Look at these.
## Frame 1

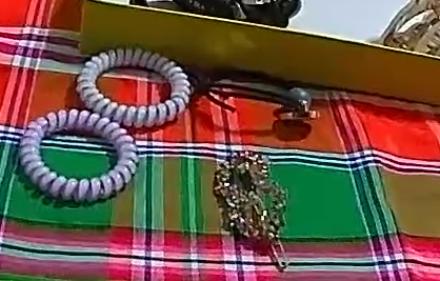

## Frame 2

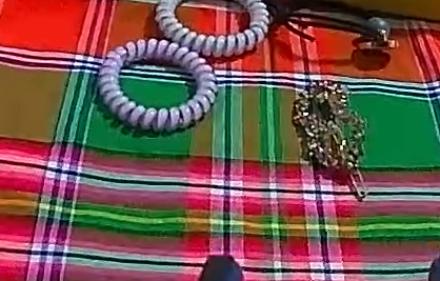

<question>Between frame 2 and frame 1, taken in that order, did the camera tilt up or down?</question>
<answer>Up.</answer>
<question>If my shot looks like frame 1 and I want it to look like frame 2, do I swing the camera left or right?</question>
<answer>Left.</answer>
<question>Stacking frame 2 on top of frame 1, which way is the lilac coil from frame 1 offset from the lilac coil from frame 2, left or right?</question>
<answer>Left.</answer>
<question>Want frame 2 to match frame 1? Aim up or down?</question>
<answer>Up.</answer>
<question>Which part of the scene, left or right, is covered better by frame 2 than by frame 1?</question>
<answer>Left.</answer>
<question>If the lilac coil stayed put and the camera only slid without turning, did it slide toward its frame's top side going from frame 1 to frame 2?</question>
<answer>No.</answer>
